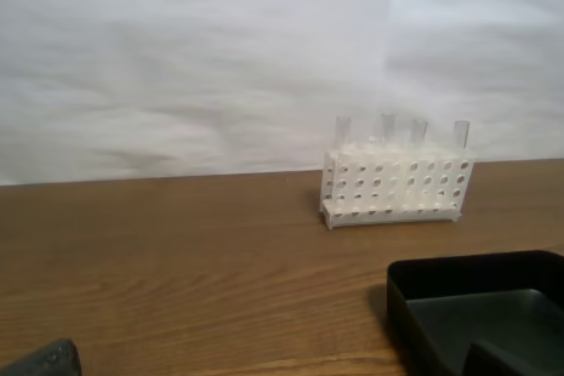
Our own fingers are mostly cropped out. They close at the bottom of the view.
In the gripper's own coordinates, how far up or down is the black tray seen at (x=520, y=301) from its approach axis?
Down by 165 mm
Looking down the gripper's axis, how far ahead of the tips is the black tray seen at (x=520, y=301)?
240 mm
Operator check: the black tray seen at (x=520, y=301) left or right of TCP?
Right
